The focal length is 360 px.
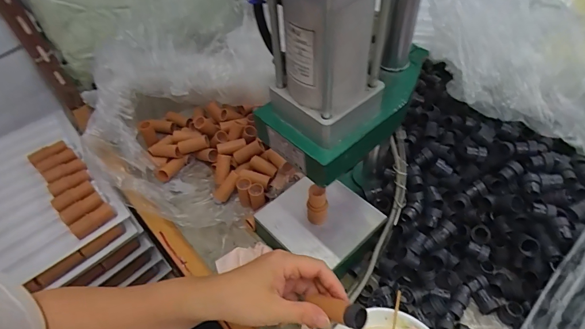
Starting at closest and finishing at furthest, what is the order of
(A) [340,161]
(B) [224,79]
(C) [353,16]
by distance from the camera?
(C) [353,16] < (A) [340,161] < (B) [224,79]

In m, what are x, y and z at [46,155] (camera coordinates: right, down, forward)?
(-0.394, -0.015, 0.574)

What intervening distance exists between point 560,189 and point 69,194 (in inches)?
25.43

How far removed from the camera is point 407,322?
0.392 meters

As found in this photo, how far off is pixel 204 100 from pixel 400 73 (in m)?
0.377

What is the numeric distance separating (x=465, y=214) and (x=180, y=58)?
47.6 cm

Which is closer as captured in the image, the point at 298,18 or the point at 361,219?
the point at 298,18

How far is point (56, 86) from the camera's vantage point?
2.038ft

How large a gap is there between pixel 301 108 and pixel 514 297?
0.331 m

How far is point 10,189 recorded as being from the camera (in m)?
0.560

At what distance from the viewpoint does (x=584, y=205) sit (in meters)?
0.410

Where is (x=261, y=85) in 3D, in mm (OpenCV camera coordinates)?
(-53, -133, 606)

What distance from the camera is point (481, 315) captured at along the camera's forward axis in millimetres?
416

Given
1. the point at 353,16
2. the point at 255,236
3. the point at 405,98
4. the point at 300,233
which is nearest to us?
the point at 353,16

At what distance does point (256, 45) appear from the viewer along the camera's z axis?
0.528m

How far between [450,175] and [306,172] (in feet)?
0.782

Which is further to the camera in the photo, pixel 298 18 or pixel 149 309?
pixel 149 309

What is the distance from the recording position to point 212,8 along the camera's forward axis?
675 mm

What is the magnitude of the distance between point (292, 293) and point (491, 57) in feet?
1.227

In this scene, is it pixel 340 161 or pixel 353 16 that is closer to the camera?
pixel 353 16

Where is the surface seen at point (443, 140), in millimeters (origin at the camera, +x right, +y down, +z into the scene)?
(203, -33, 481)

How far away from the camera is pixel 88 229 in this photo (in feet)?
1.641

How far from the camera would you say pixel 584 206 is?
410 millimetres
